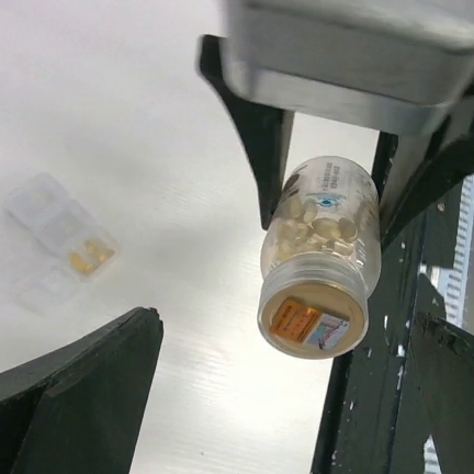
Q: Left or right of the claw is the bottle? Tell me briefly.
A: Going by the photo, right.
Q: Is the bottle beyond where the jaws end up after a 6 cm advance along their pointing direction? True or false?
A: false
